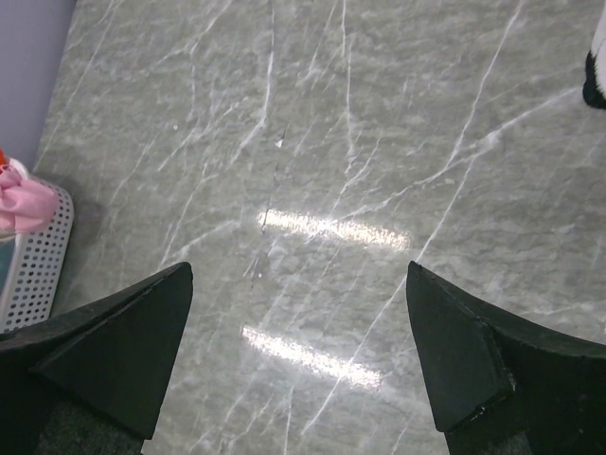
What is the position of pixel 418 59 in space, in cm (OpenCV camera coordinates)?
(11.5, -17.7, 39.5)

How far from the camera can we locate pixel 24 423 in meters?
0.065

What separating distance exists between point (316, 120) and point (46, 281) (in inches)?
18.46

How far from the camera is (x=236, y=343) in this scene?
43.3cm

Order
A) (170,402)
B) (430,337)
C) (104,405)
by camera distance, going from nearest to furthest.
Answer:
(104,405) → (430,337) → (170,402)

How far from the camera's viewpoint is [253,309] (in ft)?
1.413

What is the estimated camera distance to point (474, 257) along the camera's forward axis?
0.343 meters

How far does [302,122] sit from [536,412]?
0.412 m

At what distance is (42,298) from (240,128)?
0.398m

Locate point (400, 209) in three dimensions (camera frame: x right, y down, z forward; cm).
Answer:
(9.1, -1.7, 37.9)

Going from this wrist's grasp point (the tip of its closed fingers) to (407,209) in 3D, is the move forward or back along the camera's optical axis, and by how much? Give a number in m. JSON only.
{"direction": "forward", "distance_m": 0.227}

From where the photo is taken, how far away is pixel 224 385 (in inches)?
16.98

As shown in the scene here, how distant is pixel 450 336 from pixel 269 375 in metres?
0.348

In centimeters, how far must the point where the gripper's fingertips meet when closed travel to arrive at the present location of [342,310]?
25.1

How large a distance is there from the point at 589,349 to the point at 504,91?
353mm

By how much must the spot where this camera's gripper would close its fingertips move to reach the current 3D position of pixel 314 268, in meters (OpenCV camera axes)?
(0.010, 0.028, 0.258)

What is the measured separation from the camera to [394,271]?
372mm

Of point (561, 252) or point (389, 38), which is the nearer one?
point (561, 252)

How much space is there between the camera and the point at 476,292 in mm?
338

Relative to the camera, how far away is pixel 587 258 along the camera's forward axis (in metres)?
0.308

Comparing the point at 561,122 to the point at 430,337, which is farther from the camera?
the point at 561,122

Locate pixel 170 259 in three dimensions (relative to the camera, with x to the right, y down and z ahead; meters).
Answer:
(-0.185, 0.045, 0.494)

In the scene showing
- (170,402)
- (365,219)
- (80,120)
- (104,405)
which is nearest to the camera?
(104,405)

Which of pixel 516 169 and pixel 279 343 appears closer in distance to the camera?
pixel 516 169

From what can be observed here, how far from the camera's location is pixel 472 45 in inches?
14.70

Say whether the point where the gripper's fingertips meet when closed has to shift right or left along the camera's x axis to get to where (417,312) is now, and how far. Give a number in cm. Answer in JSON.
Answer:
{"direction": "right", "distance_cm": 4.3}

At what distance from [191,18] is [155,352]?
0.570 meters
